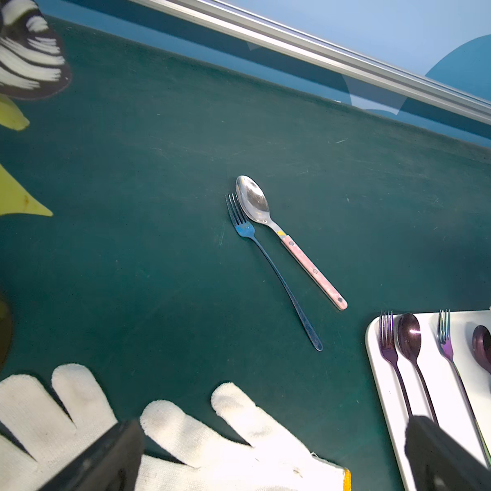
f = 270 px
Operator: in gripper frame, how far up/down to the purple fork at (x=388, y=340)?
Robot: down: 143 mm
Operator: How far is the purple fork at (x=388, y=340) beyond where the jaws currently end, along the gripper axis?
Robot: approx. 194 mm
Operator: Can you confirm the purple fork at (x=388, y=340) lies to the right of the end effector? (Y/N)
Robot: Y
